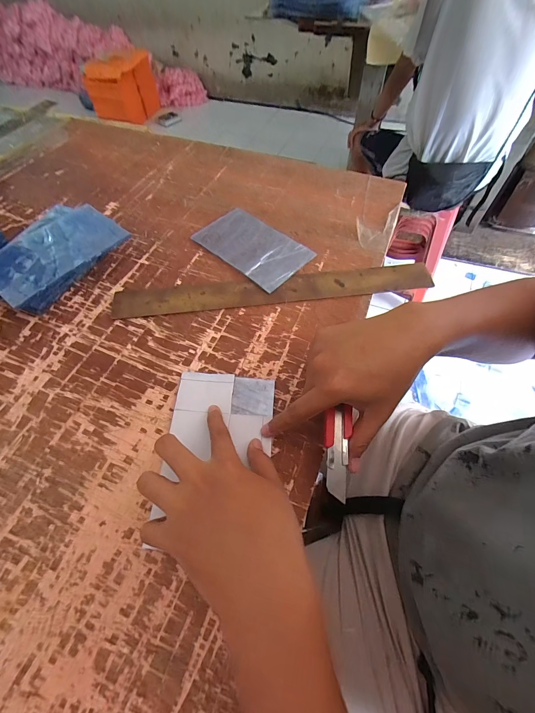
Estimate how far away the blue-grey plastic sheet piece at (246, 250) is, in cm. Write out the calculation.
Opposite edges: (191, 237), (316, 254)
Actual size ~ 19.3 cm
Apparent size = sqrt((316 - 191)**2 + (254 - 237)**2) = 126 px
Focal length ~ 300 px
Distance = focal length * actual size / apparent size = 300 * 19.3 / 126 = 46.0 cm
